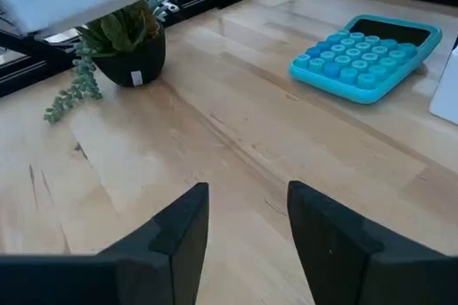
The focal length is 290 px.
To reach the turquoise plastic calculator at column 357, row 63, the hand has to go right.
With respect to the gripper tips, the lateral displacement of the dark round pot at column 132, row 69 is 5.1 in to the left.
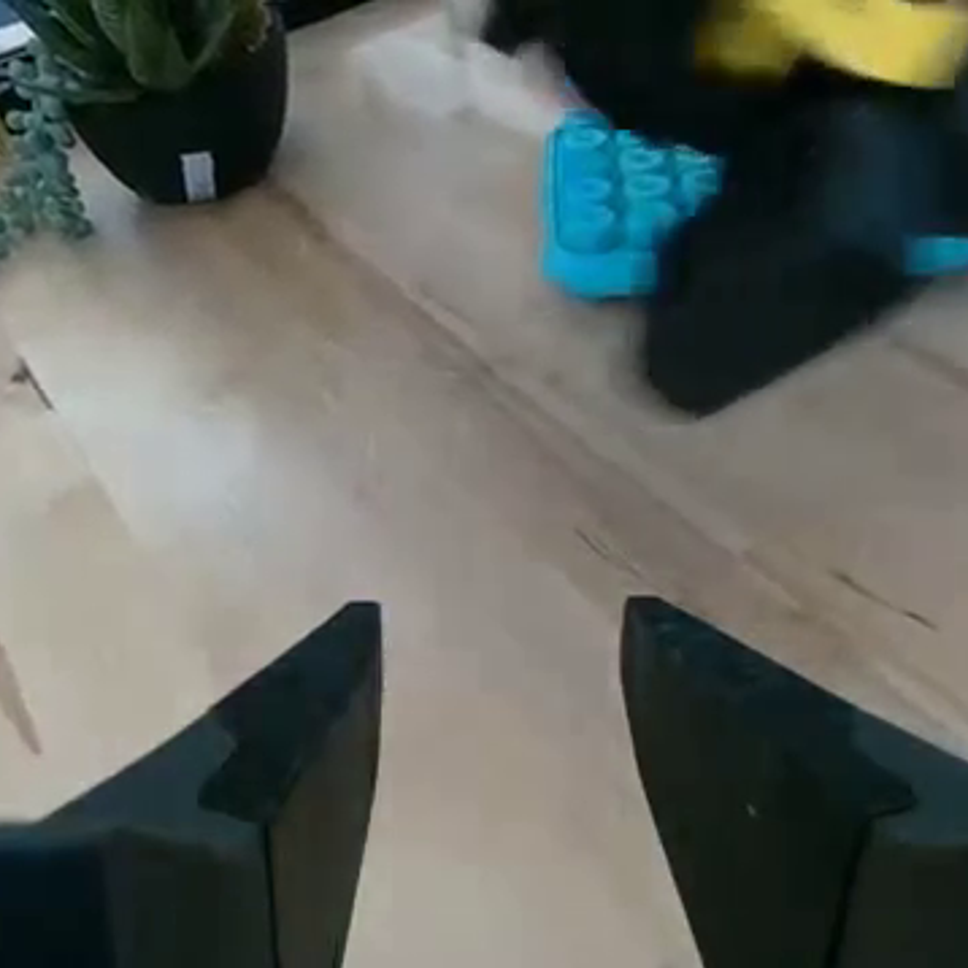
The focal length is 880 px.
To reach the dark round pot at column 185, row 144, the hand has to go left.
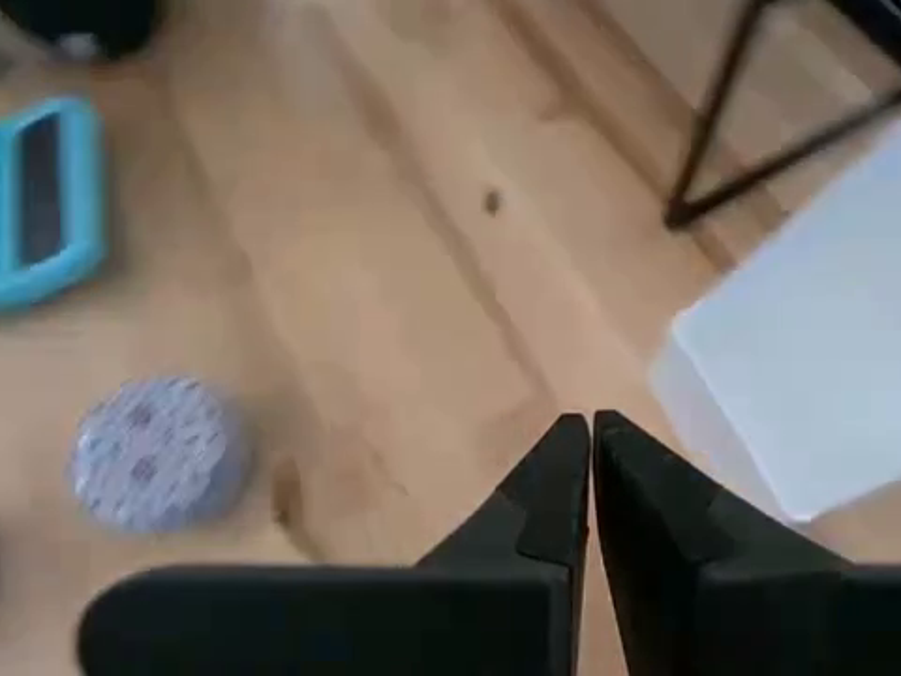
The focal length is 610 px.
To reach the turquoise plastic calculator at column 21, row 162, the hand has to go left.
